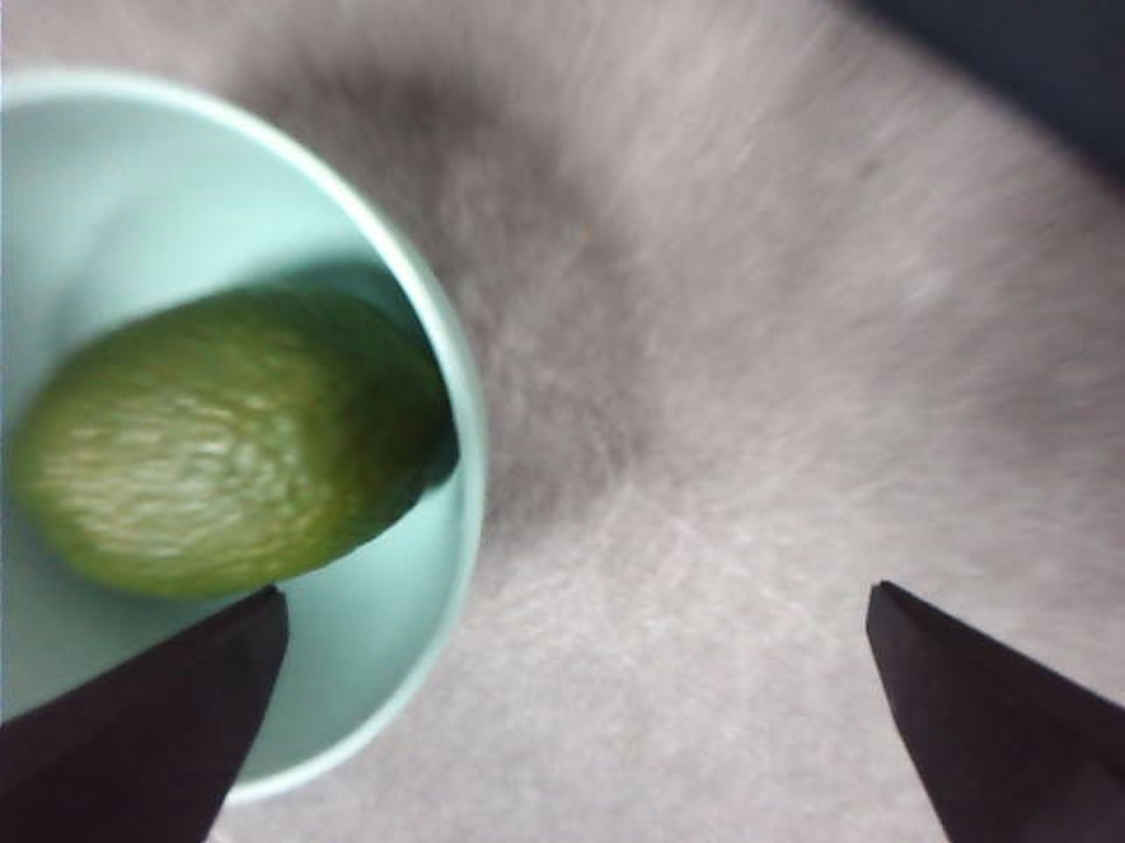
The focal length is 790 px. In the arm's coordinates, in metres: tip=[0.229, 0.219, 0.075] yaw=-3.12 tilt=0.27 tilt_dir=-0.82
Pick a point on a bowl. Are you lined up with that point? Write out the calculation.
Bowl: pixel (153, 194)
Where the gripper would land: (622, 513)
Error right in the image ≈ -0.086 m
Error up in the image ≈ 0.065 m
Image right, in the arm's axes = (cos(yaw), sin(yaw)) = (cos(-3.12), sin(-3.12)) = (-1.000, -0.022)
Image up, in the arm's axes = (-sin(yaw), cos(yaw)) = (0.022, -1.000)
Move = error right × image right + error up × image up = -0.086 × (-1.000, -0.022) + 0.065 × (0.022, -1.000) = (0.087, -0.063) m
Goal = tip + move = (0.229, 0.219) + (0.087, -0.063) = (0.316, 0.156) m
Length of the move = √(0.087² + (-0.063)²) = 0.107 m
Lined up (within 0.02 m)? 0.107 ≥ 0.02, so no
